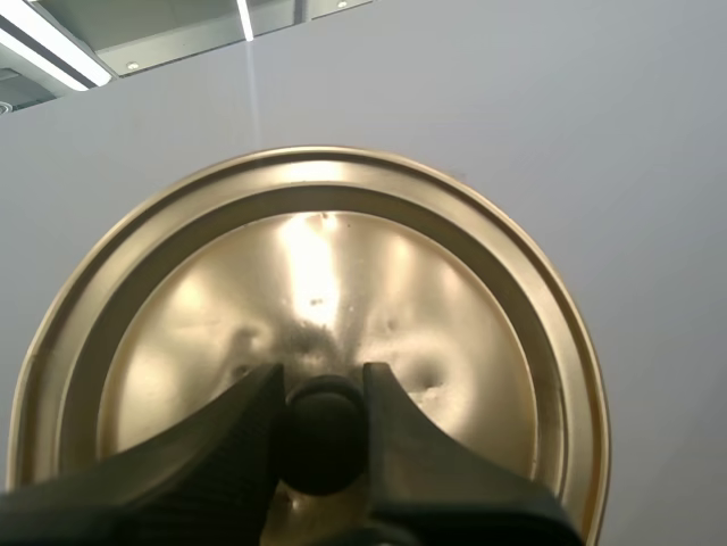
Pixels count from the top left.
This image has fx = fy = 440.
Query: What's the distance from my viewpoint to the surface at column 378, row 183?
Result: The surface at column 378, row 183 sits about 141mm away.
Query: Estimate depth: the surface at column 552, row 36.
Result: Close to 360mm.
Query: need distance the lid at column 341, row 263 to the surface at column 465, row 299
Result: ~42mm
Query: Determine whether the lid at column 341, row 263 is positioned at a distance of less than 65mm from the camera. Yes or no?
Result: no
